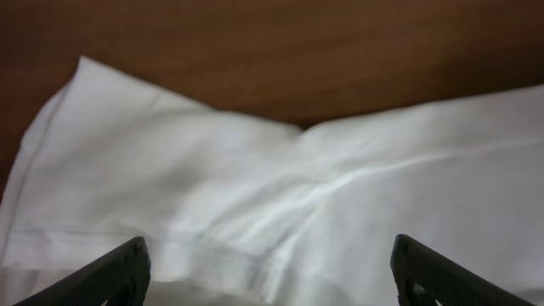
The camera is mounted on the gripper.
does the white fabric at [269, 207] fall within 0.2 m of gripper tips
yep
